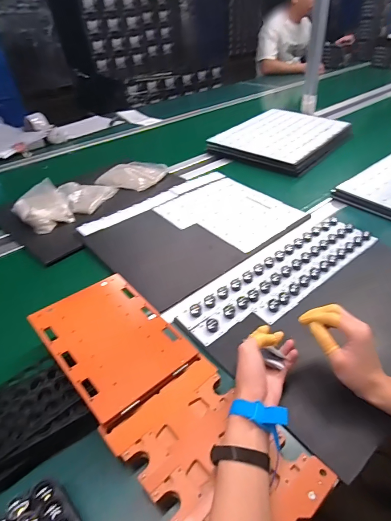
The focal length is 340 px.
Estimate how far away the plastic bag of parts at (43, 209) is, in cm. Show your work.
Opposite edges: (40, 182), (73, 222)
True size ~ 13.8 cm
Size in the image = sqrt((73 - 40)**2 + (222 - 182)**2) = 52 px
Depth = focal length * true size / size in the image = 340 * 13.8 / 52 = 90.2 cm
